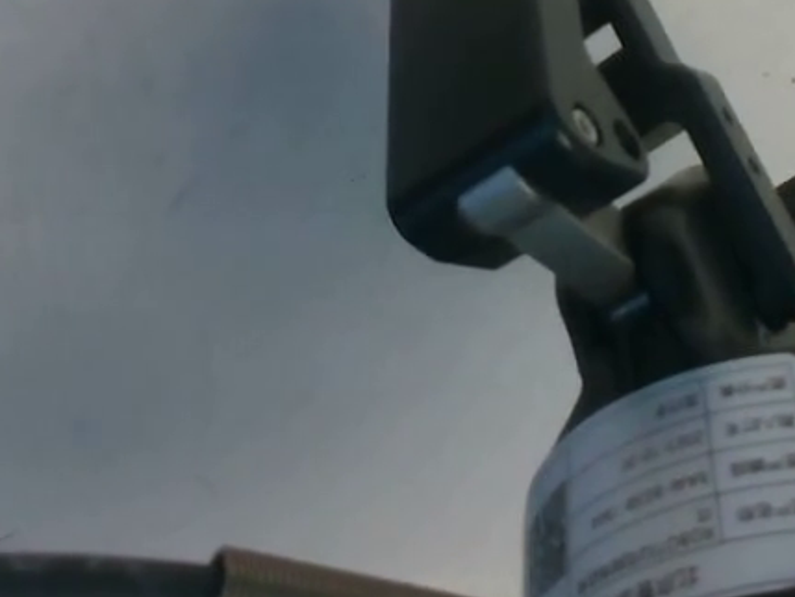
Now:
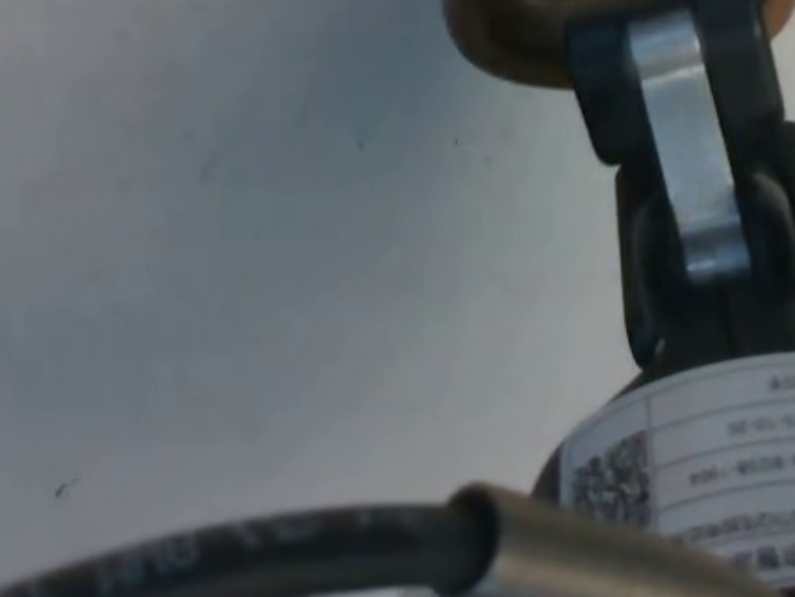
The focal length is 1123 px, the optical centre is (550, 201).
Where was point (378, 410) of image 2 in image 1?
[359, 463]
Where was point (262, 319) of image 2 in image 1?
[235, 364]
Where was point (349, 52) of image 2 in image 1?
[356, 73]
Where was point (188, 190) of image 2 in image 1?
[160, 219]
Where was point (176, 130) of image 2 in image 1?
[152, 153]
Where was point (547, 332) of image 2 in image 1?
[551, 384]
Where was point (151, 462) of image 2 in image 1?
[99, 515]
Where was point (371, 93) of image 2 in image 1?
[378, 119]
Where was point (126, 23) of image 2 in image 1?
[101, 29]
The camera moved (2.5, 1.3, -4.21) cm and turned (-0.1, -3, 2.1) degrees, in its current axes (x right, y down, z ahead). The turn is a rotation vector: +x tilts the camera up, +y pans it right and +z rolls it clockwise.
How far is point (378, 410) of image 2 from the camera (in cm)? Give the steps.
Match in image 1: (359, 463)
Lens distortion: small
Without the rotation = (359, 463) rotated by (0.1, 3, -2.1) degrees = (429, 465)
Disparity in y = 465 - 410 = 55 px
Pixels from centre = 465 - 201 = 264 px
Depth = (focal length * move down - pixels from centre * move ahead) / disparity = (1123 * 1.3 - 264 * (-4.21)) / 55 = (1459.9 - (-1111.44)) / 55 = 2571.34 / 55 = 46.8 cm
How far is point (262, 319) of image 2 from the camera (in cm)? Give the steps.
Match in image 1: (235, 364)
Lens distortion: small
Without the rotation = (235, 364) rotated by (0.1, 3, -2.1) degrees = (304, 370)
Disparity in y = 370 - 319 = 51 px
Pixels from centre = 370 - 201 = 169 px
Depth = (focal length * move down - pixels from centre * move ahead) / disparity = (1123 * 1.3 - 169 * (-4.21)) / 51 = (1459.9 - (-711.49)) / 51 = 2171.39 / 51 = 42.6 cm
